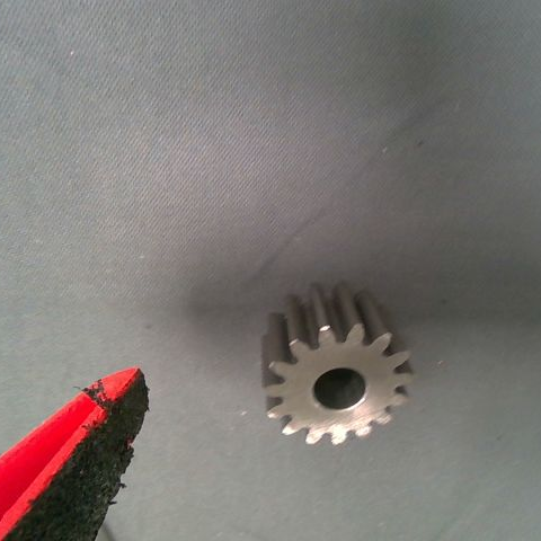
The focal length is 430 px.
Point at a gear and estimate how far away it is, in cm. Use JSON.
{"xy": [335, 363], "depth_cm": 11.9}
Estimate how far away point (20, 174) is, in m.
0.112
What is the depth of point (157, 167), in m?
0.117
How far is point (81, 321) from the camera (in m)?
0.130
